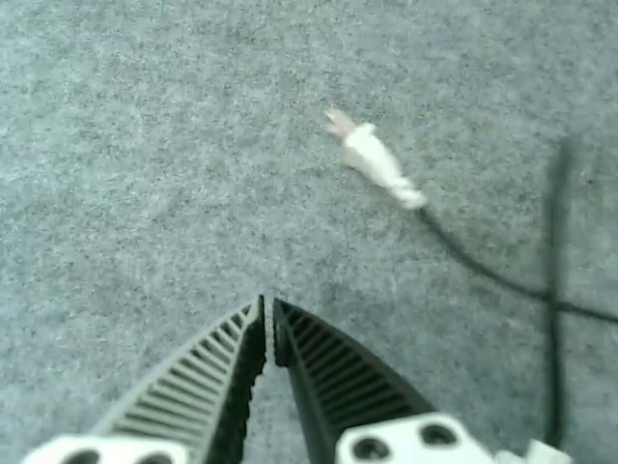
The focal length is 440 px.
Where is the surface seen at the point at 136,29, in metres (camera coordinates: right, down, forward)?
(-0.079, -0.096, 0.214)

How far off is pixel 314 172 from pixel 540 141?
104 mm

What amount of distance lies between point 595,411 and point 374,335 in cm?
9.3

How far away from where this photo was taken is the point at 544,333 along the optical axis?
0.599 feet

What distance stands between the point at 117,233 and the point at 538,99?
201mm

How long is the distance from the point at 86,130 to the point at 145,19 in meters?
0.061

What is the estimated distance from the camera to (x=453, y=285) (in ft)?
0.610

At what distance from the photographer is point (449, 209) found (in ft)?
0.635

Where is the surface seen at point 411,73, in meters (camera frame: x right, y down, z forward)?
(0.053, -0.073, 0.208)

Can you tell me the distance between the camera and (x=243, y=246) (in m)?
0.189

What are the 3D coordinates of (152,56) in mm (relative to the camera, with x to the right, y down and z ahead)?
(-71, -82, 211)

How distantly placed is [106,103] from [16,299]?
0.309 feet

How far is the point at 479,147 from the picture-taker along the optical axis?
200mm

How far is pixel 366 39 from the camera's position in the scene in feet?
0.696

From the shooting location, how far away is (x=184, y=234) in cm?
19.0

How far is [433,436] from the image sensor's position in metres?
0.076

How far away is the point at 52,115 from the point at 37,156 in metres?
0.021

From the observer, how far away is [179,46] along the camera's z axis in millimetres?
210
